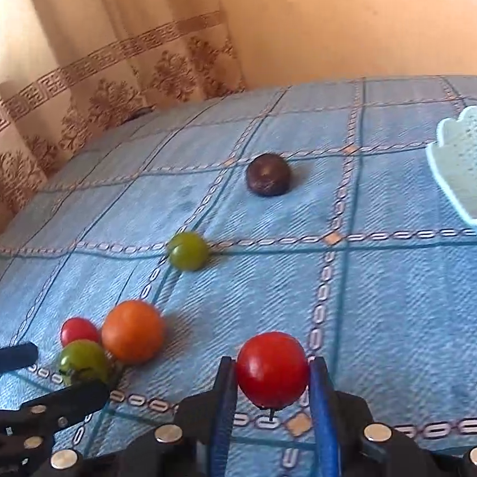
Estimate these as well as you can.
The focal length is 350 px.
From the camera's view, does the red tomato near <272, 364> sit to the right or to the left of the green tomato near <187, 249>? Right.
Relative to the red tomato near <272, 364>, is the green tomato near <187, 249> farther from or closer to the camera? Farther.
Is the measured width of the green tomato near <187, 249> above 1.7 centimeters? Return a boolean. True
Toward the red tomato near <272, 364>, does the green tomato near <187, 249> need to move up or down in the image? Down.
